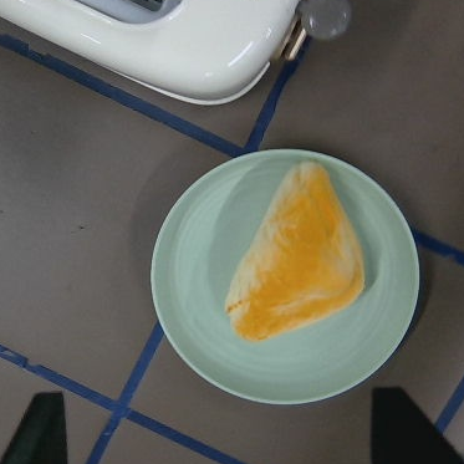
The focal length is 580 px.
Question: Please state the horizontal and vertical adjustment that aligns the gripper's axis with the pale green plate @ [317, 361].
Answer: 102 mm right, 97 mm down.

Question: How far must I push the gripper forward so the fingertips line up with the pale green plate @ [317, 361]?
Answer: 290 mm.

